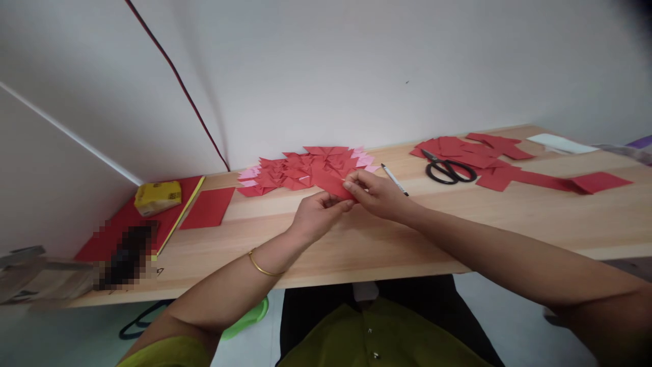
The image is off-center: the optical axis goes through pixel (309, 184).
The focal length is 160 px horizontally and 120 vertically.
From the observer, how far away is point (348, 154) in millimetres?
439

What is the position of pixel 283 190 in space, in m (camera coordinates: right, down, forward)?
(-0.066, 0.022, 0.412)

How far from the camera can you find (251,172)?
0.469 metres

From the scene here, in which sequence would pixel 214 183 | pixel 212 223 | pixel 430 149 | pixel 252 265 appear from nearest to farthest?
pixel 252 265 < pixel 212 223 < pixel 430 149 < pixel 214 183

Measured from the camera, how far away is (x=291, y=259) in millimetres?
241

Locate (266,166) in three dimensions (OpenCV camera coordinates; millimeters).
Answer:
(-122, -65, 461)

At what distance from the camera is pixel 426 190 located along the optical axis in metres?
0.339

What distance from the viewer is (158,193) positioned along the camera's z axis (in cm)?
44.0

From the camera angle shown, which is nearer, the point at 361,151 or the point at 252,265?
the point at 252,265

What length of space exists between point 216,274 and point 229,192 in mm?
271

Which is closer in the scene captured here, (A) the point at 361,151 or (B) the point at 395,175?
(B) the point at 395,175

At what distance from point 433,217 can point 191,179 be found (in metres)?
0.624

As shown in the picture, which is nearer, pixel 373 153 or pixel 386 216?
pixel 386 216

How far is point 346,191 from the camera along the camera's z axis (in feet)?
0.895

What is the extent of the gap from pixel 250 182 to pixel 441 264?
17.50 inches

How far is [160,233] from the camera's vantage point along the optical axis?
1.265 ft

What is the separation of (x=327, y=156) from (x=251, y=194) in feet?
0.792

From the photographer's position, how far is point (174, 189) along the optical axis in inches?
18.57

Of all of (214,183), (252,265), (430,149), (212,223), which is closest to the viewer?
(252,265)

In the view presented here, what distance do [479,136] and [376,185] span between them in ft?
1.430

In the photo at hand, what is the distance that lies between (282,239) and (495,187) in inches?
16.82

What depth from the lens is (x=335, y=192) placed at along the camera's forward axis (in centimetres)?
27.5

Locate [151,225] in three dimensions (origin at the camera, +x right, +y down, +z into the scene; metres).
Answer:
(-0.394, 0.139, 0.404)
